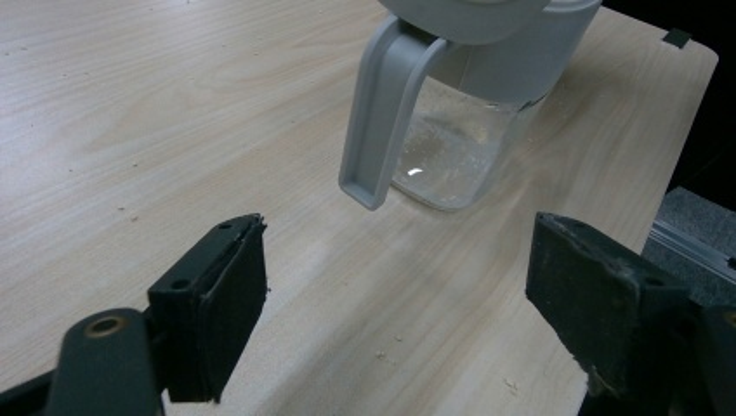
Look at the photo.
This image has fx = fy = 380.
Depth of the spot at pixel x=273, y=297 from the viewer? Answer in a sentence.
The spot at pixel x=273, y=297 is at a depth of 0.156 m.

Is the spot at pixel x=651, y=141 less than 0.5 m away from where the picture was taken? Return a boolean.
true

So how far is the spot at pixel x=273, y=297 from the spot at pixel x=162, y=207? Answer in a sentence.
The distance of the spot at pixel x=273, y=297 from the spot at pixel x=162, y=207 is about 0.071 m.

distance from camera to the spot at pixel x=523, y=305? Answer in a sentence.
The distance between the camera and the spot at pixel x=523, y=305 comes out to 0.169 m.

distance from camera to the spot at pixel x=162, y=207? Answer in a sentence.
The distance between the lens and the spot at pixel x=162, y=207 is 0.176 m.

